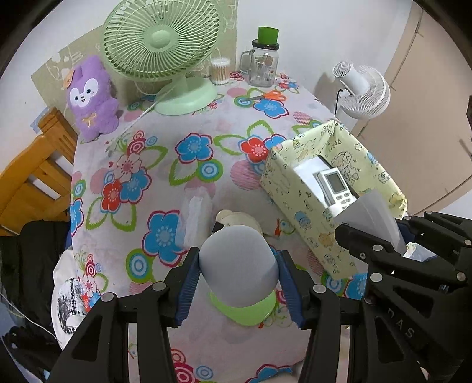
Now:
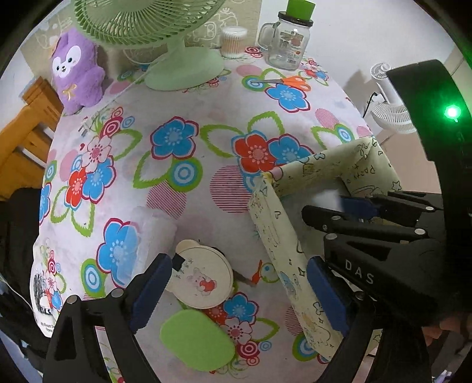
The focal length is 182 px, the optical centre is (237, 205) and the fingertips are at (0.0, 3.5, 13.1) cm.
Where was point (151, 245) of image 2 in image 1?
[200, 216]
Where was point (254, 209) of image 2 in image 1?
[267, 178]
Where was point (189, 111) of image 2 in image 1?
[200, 128]
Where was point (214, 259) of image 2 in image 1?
[246, 220]
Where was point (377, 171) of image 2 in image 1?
[342, 141]
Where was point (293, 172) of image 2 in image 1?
[287, 145]
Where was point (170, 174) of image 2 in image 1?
[199, 172]
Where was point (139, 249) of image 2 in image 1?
[189, 222]
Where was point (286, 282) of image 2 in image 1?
[301, 220]
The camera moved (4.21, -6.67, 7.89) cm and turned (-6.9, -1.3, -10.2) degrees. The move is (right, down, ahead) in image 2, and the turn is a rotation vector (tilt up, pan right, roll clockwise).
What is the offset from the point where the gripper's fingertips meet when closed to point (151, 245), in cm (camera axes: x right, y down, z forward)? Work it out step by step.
Match in image 1: (200, 216)
Lens distortion: too large to triangulate
Estimated depth ≈ 15.5 cm
Right of the camera ≈ -8.1 cm
Down from the camera ≈ 3.8 cm
Offset = (right, down, depth) − fingertips = (-8.1, 3.8, 15.5) − (0.0, 3.5, 13.1) = (-8.1, 0.3, 2.4) cm
Between the fingers? no
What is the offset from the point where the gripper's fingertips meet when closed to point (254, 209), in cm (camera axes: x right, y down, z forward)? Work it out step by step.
Match in image 1: (267, 178)
Lens distortion: small
Without the rotation = (267, 178) rotated by (6.9, 1.3, 10.2) degrees = (278, 161)
Parallax in y = 161 − 209 = -48 px
Pixels from centre = 161 − 205 = -44 px
Depth = (focal length × move down − pixels from centre × move ahead) / parallax = (182 × (-6.67) − (-44) × 7.89) / (-48) = (-1213.94 − (-347.16)) / (-48) = -866.78 / (-48) = 18.1 cm
Right of the camera = (x − centre x) × depth / focal length = (254 − 237) × 18.1 / 182 = 1.7 cm
Down from the camera = (y − centre y) × depth / focal length = (209 − 205) × 18.1 / 182 = 0.4 cm
Offset = (right, down, depth) − fingertips = (1.7, 0.4, 18.1) − (0.0, 3.5, 13.1) = (1.7, -3.1, 5.0) cm
Between the fingers? no
